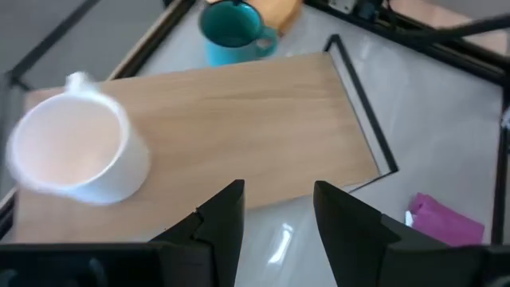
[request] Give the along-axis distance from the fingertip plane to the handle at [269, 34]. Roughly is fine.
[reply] 0.43 metres in the pointing direction.
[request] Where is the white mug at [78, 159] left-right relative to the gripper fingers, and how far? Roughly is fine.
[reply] My estimate is 0.19 metres left.
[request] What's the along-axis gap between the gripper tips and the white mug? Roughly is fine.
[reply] Roughly 0.14 metres.
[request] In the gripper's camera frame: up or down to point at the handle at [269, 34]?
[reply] Up, in its own frame.
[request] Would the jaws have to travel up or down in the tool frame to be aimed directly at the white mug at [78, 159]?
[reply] It's down.
